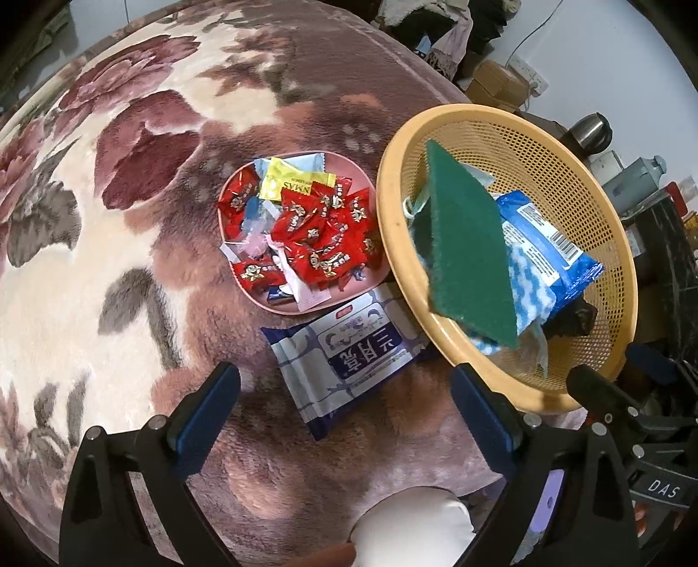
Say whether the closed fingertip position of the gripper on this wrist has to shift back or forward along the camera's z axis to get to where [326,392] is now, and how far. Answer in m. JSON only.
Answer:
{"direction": "forward", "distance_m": 0.057}

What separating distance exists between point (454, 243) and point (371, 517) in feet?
0.78

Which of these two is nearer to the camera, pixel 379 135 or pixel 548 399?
pixel 548 399

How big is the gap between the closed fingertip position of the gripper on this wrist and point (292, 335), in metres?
0.08

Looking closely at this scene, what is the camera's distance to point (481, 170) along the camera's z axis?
0.22 m

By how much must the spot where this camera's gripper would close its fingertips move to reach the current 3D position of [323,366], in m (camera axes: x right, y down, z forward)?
(-0.018, 0.019, 0.061)

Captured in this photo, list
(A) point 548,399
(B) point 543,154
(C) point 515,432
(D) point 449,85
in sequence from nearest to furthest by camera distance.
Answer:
(C) point 515,432 < (A) point 548,399 < (B) point 543,154 < (D) point 449,85

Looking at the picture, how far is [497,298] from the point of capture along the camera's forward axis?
0.16 metres

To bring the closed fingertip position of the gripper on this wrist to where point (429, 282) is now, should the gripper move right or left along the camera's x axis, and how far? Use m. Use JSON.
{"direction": "right", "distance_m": 0.042}

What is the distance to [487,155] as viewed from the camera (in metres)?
0.23

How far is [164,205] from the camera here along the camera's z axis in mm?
199

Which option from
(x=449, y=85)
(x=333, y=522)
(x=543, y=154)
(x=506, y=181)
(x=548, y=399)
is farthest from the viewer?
(x=449, y=85)

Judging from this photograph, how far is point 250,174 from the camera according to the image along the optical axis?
0.652 ft

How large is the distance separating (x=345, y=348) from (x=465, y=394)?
115 mm

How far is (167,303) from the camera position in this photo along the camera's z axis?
180mm

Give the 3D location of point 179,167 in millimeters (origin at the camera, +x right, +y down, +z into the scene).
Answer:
(-176, -130, 218)

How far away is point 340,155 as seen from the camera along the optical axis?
22.8cm

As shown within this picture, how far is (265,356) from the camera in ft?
0.64

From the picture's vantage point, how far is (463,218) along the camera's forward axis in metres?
0.16

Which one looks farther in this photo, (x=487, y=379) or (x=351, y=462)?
(x=351, y=462)

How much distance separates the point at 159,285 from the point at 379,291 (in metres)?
0.18

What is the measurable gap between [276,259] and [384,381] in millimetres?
124

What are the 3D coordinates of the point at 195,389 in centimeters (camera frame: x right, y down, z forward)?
(-11.6, 7.3, 17.2)

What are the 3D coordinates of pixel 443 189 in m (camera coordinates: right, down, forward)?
(0.061, -0.067, 0.159)

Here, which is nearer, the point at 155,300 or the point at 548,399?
the point at 548,399

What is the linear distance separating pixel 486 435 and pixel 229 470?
186 mm

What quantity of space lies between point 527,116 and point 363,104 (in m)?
0.82
